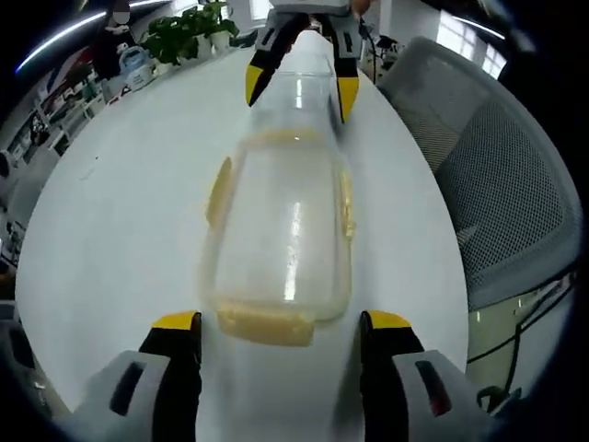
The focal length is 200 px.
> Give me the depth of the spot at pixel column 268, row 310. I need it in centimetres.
about 12.3 centimeters
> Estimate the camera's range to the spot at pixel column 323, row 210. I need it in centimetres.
about 16.0 centimeters
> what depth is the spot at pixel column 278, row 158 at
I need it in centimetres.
about 19.2 centimeters
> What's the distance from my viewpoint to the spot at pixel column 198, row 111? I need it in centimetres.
about 26.3 centimeters
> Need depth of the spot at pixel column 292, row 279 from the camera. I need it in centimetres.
about 13.4 centimeters
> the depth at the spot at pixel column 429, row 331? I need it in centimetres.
about 10.5 centimeters
